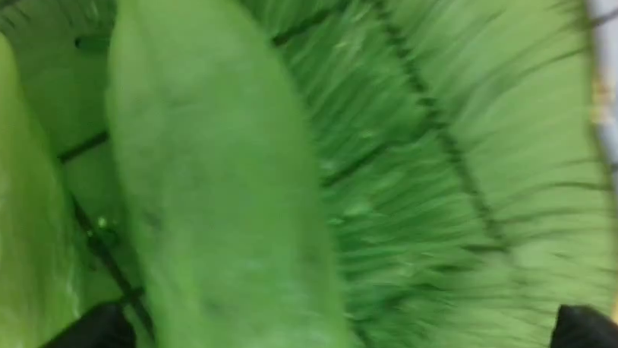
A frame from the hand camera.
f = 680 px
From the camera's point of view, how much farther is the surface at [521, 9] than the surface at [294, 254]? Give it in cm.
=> 4.3 centimeters
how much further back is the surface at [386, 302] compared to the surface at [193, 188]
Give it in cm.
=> 5.1 centimeters
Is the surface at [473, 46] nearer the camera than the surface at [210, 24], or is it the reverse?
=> the surface at [210, 24]
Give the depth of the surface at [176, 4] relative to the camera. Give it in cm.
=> 15.4 centimeters
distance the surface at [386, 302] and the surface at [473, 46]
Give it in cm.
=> 7.5 centimeters
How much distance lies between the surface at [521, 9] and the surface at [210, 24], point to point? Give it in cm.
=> 9.0 centimeters
